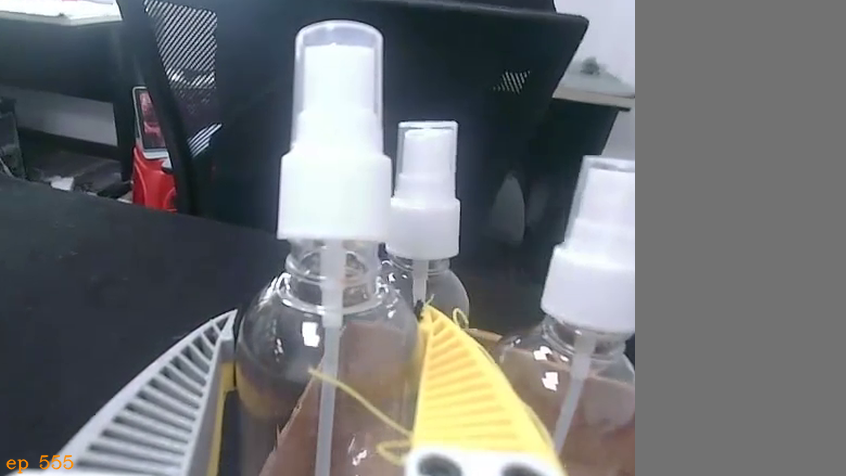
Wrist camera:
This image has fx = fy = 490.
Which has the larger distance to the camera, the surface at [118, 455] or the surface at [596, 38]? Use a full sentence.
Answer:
Comparing how far the surface at [118, 455] and the surface at [596, 38] are from the camera, the farther is the surface at [596, 38].
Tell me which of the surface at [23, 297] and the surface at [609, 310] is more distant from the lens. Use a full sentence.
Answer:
Of the surface at [23, 297] and the surface at [609, 310], the more distant from the viewpoint is the surface at [23, 297].
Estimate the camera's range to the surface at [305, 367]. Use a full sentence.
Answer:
The camera's distance to the surface at [305, 367] comes out to 10.3 cm.
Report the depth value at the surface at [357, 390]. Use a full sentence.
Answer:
The camera sees the surface at [357, 390] at a depth of 10.4 cm.
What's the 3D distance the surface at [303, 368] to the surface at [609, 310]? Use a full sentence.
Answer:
Taking depth into account, the surface at [303, 368] and the surface at [609, 310] are 7.7 cm apart.
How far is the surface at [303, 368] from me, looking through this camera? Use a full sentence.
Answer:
Looking through the camera, the surface at [303, 368] is about 10.3 cm away.
